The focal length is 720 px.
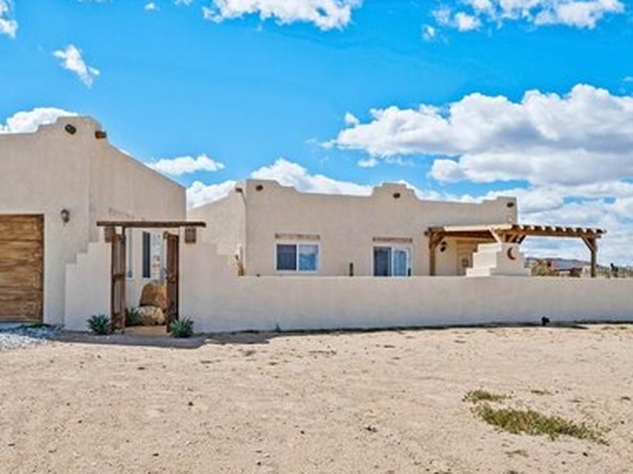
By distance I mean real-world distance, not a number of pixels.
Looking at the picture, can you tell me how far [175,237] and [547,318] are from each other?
34.0 feet

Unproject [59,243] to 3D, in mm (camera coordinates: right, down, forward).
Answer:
(-5615, 150, 15332)

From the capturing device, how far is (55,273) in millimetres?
15287

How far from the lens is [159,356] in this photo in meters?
11.6

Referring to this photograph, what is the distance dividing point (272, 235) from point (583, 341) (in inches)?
417

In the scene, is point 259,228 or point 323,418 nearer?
point 323,418

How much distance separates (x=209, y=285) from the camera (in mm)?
15475

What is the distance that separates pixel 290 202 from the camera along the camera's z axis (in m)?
23.9

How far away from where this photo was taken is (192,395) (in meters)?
8.63

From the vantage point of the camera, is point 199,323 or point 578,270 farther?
point 578,270

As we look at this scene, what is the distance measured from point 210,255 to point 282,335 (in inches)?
90.1

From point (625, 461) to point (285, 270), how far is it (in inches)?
696

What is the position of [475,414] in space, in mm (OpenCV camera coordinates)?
(1717, 1944, 8137)

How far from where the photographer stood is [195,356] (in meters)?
11.8

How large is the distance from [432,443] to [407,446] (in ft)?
0.97

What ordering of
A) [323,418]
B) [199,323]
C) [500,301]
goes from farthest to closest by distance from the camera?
[500,301]
[199,323]
[323,418]

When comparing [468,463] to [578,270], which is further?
[578,270]

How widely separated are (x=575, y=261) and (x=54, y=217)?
3244cm

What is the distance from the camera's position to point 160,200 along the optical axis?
23230mm

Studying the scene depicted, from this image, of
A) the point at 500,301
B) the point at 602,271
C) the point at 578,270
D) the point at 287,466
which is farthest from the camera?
the point at 602,271

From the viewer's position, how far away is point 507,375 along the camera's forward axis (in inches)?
438

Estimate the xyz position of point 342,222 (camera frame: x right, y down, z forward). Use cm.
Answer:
(85, -51, 2487)

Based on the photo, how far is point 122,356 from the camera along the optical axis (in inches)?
449
